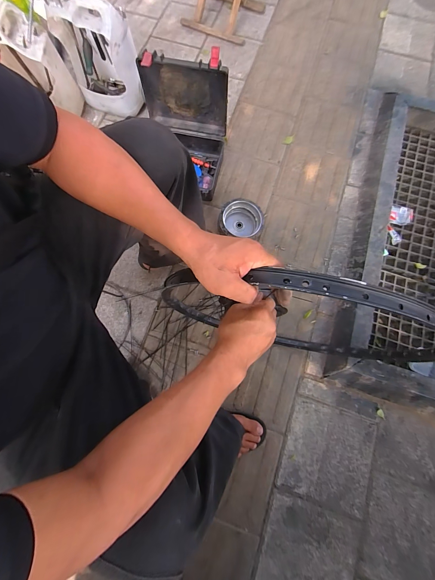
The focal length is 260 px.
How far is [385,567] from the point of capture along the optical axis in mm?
708

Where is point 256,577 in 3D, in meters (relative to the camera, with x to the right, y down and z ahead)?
(0.098, 0.701, 0.711)

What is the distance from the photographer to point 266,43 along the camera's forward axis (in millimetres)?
1066

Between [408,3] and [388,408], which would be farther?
[408,3]

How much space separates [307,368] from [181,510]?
1.902 feet

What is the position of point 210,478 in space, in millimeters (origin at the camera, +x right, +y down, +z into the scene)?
(-10, 301, 454)

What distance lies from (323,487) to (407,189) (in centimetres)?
104.9

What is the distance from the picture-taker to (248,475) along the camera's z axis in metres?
0.759

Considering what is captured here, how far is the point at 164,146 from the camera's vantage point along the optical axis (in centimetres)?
37.3

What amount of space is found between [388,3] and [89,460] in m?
1.948

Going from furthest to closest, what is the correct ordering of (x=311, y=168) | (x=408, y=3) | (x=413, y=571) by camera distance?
1. (x=408, y=3)
2. (x=311, y=168)
3. (x=413, y=571)

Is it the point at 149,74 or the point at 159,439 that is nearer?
the point at 159,439

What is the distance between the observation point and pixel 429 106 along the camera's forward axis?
93.6cm

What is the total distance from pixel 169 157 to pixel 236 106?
0.857m

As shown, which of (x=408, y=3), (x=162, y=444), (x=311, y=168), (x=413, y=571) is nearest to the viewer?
(x=162, y=444)

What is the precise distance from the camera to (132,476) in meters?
0.284

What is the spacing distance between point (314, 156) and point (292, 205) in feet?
0.733

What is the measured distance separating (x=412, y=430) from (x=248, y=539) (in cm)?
53.1

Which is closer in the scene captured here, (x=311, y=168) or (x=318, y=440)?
(x=318, y=440)

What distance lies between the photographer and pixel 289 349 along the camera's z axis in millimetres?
827

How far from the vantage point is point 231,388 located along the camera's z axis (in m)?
0.391

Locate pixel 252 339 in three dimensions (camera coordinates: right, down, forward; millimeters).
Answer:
(54, 72, 412)

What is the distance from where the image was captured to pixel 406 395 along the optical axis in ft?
2.493
